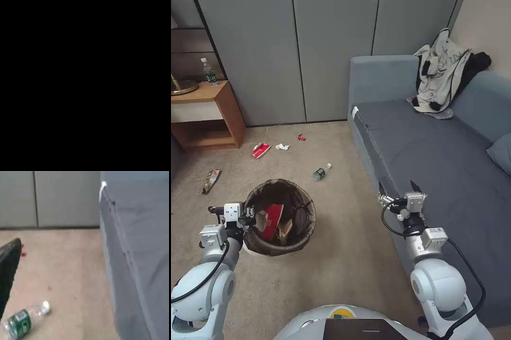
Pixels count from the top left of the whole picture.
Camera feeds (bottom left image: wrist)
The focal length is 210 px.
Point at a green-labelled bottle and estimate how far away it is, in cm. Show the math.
Pixel: (23, 322)
Edges: (7, 332), (50, 306)
Apparent span = √((50 − 7)² + (332 − 306)²) = 50 px
Real span ≈ 16.8 cm
Distance from the camera = focal length × real span / apparent span = 210 × 16.8 / 50 = 70.6 cm
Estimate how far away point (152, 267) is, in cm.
41.4
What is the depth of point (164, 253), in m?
0.444
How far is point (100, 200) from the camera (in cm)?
93.8
